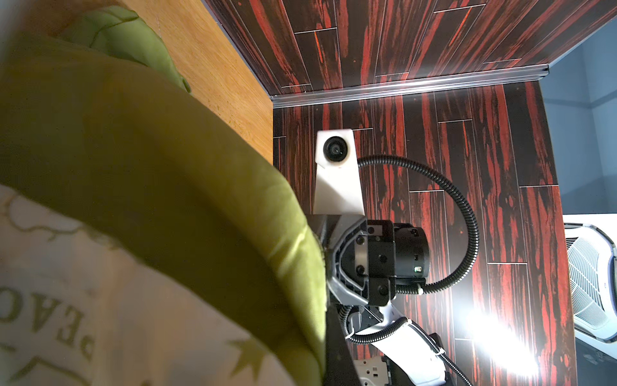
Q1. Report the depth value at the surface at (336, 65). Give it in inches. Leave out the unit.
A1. 27

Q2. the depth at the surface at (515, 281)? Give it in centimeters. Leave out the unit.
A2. 69

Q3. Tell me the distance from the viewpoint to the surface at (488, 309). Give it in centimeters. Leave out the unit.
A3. 69

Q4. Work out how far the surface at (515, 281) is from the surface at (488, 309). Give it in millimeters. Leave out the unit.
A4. 119

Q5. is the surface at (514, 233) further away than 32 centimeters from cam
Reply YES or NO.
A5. YES

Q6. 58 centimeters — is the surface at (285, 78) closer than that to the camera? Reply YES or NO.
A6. NO

